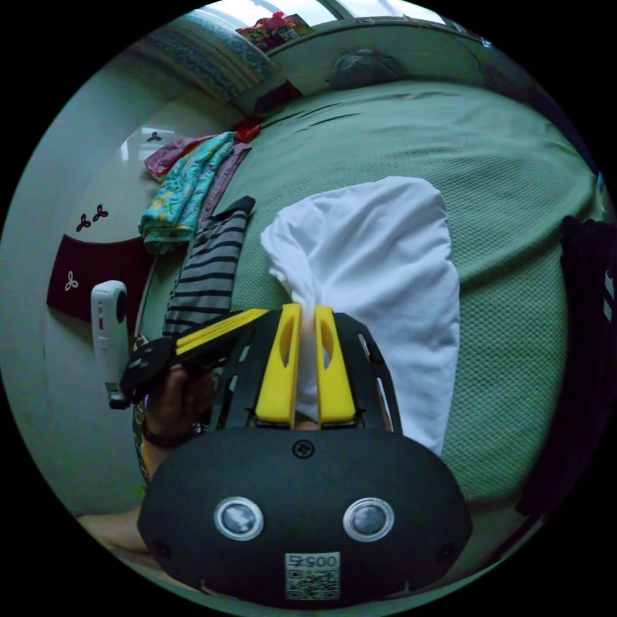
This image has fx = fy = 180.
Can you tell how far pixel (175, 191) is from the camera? 50.8cm.
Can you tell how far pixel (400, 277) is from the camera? 21.2cm.
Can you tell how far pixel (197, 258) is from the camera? 42.5cm.
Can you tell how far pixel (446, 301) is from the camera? 17.4cm.
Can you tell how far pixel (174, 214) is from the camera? 48.4cm.
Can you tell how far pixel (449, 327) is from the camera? 17.3cm.
